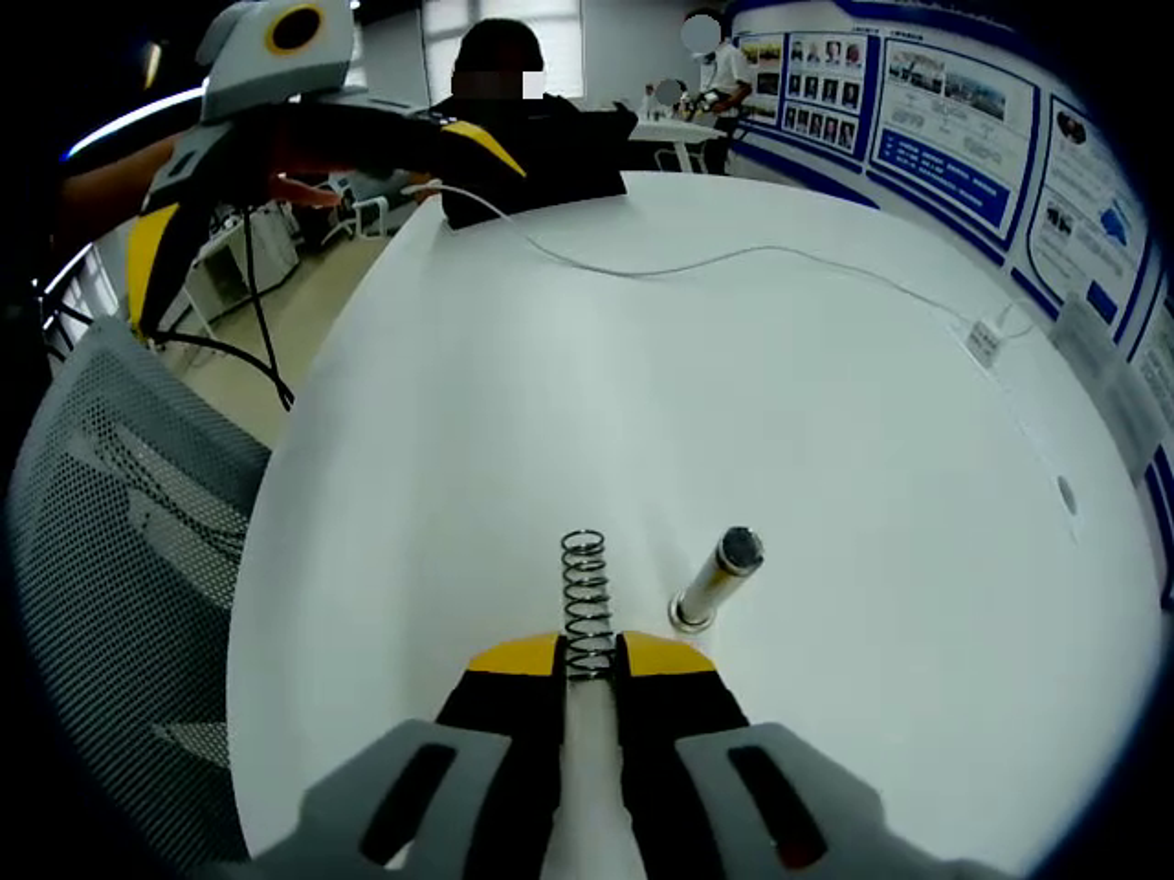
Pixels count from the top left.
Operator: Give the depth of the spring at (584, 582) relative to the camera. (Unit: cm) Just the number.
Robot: 13.1
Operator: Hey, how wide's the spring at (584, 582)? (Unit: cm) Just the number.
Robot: 1.5
